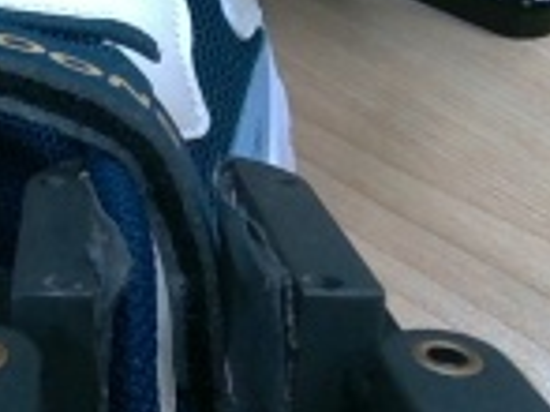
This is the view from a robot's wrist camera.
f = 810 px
Prompt: depth from camera for pixel (102, 155)
In centimeters, please.
Response: 10.1

Prompt: depth from camera for pixel (91, 174)
In centimeters, please.
Response: 9.9

Prompt: depth from camera for pixel (447, 95)
In centimeters, please.
Response: 22.8

